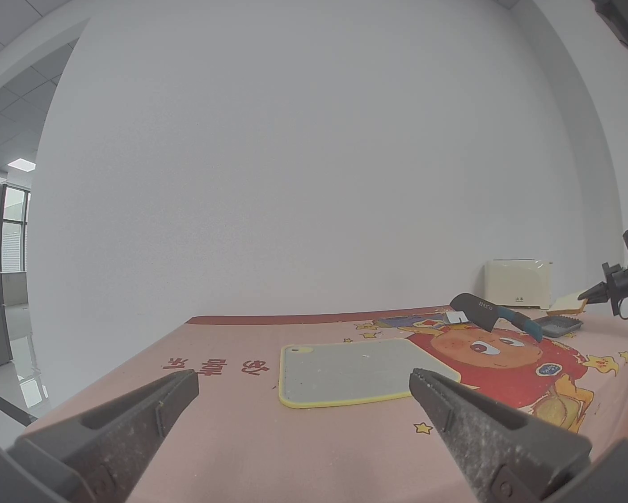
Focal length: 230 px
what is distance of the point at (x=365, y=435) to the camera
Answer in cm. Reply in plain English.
Roughly 19.1 centimetres.
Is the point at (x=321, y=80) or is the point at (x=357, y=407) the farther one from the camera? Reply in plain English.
I'd go with the point at (x=321, y=80).
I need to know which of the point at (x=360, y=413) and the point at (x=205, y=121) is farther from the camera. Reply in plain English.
It would be the point at (x=205, y=121).
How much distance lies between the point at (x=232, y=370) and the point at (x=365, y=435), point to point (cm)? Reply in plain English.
Around 22.8 centimetres.
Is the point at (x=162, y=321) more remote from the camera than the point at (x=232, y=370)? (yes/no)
Yes
